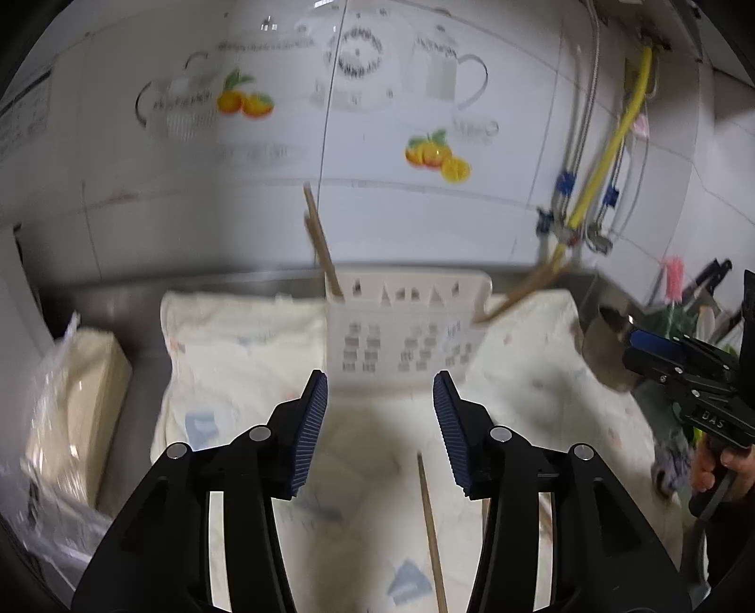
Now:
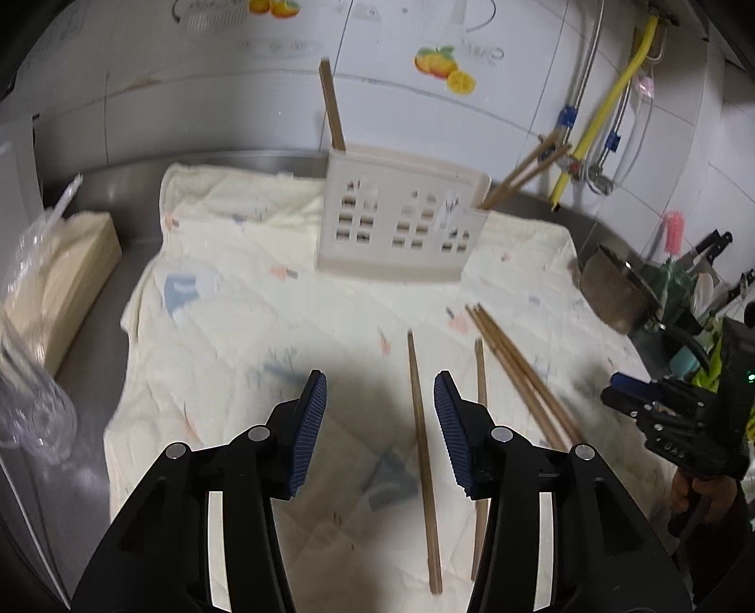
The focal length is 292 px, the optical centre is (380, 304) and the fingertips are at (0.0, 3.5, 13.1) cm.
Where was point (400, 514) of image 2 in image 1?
[418, 606]
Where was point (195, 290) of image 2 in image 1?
[215, 426]
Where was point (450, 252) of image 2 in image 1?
[453, 364]
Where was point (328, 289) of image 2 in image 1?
[340, 415]
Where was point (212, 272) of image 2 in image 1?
[227, 406]
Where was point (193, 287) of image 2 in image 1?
[213, 424]
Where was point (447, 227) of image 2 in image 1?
[449, 347]
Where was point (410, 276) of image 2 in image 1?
[415, 388]
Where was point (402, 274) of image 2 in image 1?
[409, 389]
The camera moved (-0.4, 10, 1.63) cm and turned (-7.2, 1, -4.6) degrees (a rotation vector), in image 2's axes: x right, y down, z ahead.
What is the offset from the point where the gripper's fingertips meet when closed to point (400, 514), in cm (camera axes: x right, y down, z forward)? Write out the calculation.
Same point in image 1: (418, 606)
Lens distortion: too large to triangulate
Depth by eye ~ 16.0 cm
Right of the camera ~ 1.4 cm
Down from the camera ~ 14.3 cm
Offset = (right, down, depth) - fingertips = (1.4, 14.3, 16.0) - (0.0, 3.5, 13.1) = (1.4, 10.8, 2.9) cm
If I closed now, would that point be between the fingertips? no
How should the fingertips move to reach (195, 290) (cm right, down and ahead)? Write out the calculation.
Same point in image 1: (215, 426)
Lens distortion: too large to triangulate
Depth by eye ~ 25.4 cm
Right of the camera ~ -18.9 cm
Down from the camera ~ -1.5 cm
Offset = (right, down, depth) - fingertips = (-18.9, -1.5, 25.4) - (0.0, 3.5, 13.1) = (-18.9, -5.0, 12.3) cm
If I closed now, would that point be between the fingertips? no
